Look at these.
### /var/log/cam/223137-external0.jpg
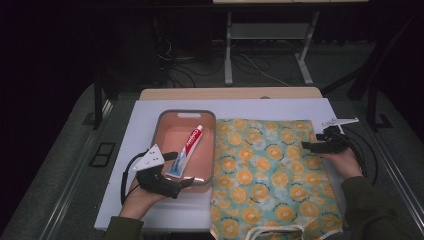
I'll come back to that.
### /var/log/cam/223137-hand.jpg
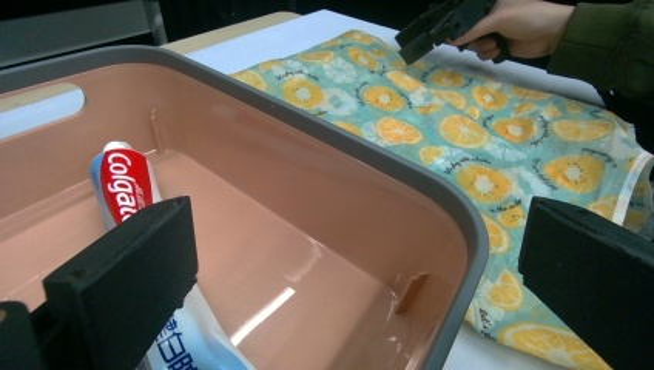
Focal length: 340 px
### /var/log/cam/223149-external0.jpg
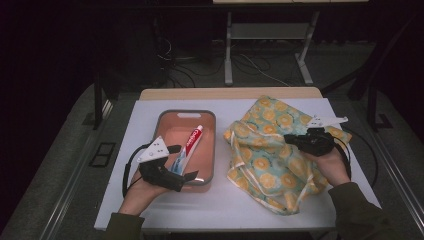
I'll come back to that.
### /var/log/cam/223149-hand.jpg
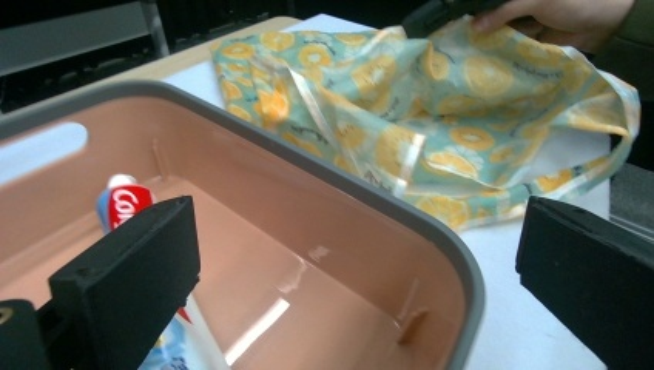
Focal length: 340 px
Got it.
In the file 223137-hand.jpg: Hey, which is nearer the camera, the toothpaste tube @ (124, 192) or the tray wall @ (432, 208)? the tray wall
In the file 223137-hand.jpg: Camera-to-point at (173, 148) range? About 11.1 in from the camera.
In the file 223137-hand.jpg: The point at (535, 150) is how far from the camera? It's about 13.0 in away.
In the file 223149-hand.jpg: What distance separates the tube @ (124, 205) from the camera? I'd estimate 8.3 in.
